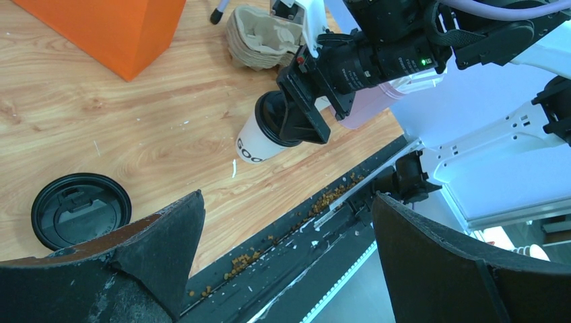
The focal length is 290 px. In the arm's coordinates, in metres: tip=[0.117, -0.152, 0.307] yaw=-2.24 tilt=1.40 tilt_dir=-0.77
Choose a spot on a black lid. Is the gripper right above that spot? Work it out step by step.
Black lid: at (82, 204)
Going straight down, the gripper lands at: (165, 267)
Error right in the picture ≈ -0.108 m
Error up in the picture ≈ 0.056 m
Picture right, in the arm's axes = (cos(yaw), sin(yaw)) = (cos(-2.24), sin(-2.24)) = (-0.620, -0.784)
Picture up, in the arm's axes = (-sin(yaw), cos(yaw)) = (0.784, -0.620)
Move = error right · picture right + error up · picture up = -0.108 · (-0.620, -0.784) + 0.056 · (0.784, -0.620) = (0.111, 0.050) m
Target = tip + move = (0.117, -0.152) + (0.111, 0.050) = (0.228, -0.102) m
Distance to move = √(0.111² + 0.050²) = 0.122 m
Lined up (within 0.02 m)? 0.122 ≥ 0.02, so no
